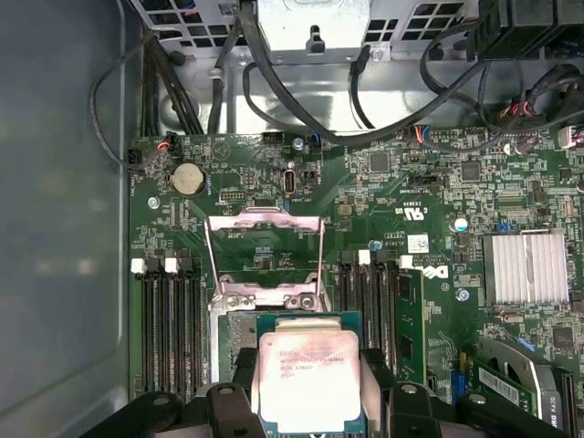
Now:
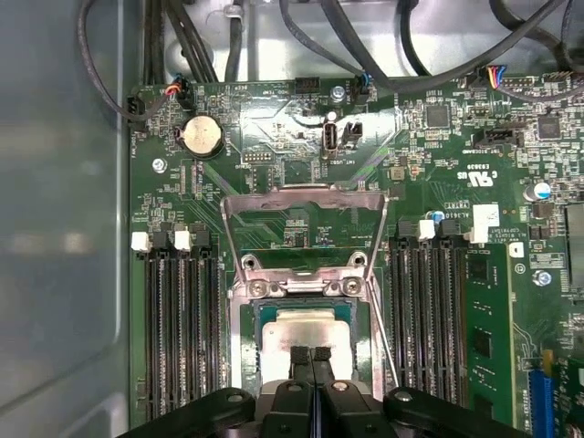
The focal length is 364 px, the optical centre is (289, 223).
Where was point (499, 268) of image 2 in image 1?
[416, 289]
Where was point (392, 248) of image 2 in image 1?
[340, 270]
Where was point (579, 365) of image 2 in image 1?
[479, 365]
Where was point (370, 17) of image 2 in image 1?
[328, 78]
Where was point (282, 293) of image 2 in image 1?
[251, 306]
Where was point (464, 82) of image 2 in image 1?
[401, 134]
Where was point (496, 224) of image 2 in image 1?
[426, 250]
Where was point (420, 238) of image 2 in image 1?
[359, 264]
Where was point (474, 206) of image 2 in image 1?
[409, 236]
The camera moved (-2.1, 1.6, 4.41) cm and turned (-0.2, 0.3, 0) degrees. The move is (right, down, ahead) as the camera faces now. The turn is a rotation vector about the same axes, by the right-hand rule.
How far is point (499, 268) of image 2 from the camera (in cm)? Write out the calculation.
Same point in image 1: (416, 289)
Lens distortion: small
Without the rotation = (416, 289) rotated by (0.2, -0.3, 0) degrees = (414, 288)
Shift in x = 414 - 499 = -85 px
Pixels from centre = 414 - 289 = 125 px
Depth = (focal length · move right - pixels from centre · move ahead) / shift = (364 · (-2.1) - 125 · 4.41) / (-85) = (-764.4 - 551.25) / (-85) = -1315.65 / (-85) = 15.5 cm
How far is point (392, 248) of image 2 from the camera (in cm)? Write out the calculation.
Same point in image 1: (340, 270)
Lens distortion: small
Without the rotation = (340, 270) rotated by (0.2, -0.3, 0) degrees = (338, 269)
Shift in x = 338 - 392 = -54 px
Pixels from centre = 338 - 289 = 49 px
Depth = (focal length · move right - pixels from centre · move ahead) / shift = (364 · (-2.1) - 49 · 4.41) / (-54) = (-764.4 - 216.09) / (-54) = -980.49 / (-54) = 18.2 cm
